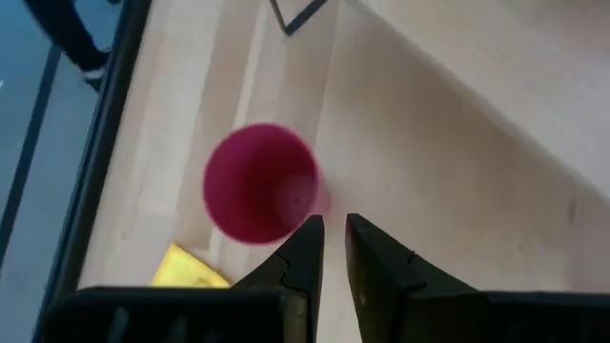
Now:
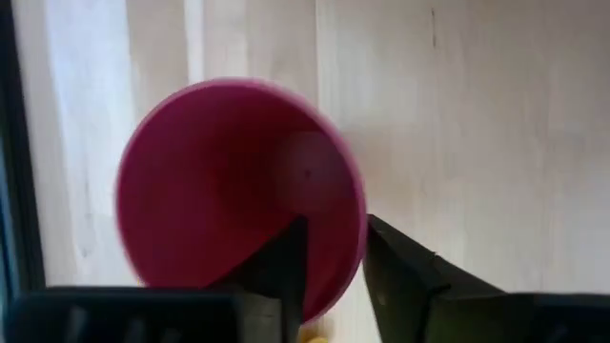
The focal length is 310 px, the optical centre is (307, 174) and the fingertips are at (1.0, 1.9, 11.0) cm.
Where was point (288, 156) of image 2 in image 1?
[287, 186]
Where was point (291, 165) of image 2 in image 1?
[287, 191]
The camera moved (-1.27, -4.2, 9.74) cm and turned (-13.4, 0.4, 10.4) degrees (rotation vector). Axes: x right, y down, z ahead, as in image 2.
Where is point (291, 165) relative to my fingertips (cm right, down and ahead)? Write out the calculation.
In image 1: (287, 191)
Lens distortion: small
Corrected for the turn = (287, 191) rotated by (13.4, -0.4, -10.4) degrees = (281, 122)
Disparity in y = 122 - 165 = -43 px
Pixels from centre = 122 - 174 = -52 px
Depth = (focal length * move down - pixels from centre * move ahead) / disparity = (310 * (-4.2) - (-52) * 9.74) / (-43) = (-1302 - (-506.48)) / (-43) = -795.52 / (-43) = 18.5 cm
Right of the camera = (x - centre x) * depth / focal length = (291 - 307) * 18.5 / 310 = -1.0 cm
Down from the camera = (y - centre y) * depth / focal length = (165 - 174) * 18.5 / 310 = -0.5 cm
From the fingertips = (right, down, depth) - fingertips = (-1.0, -0.5, 18.5) - (1.0, 1.9, 11.0) = (-2.0, -2.4, 7.5) cm
Between the fingers? no
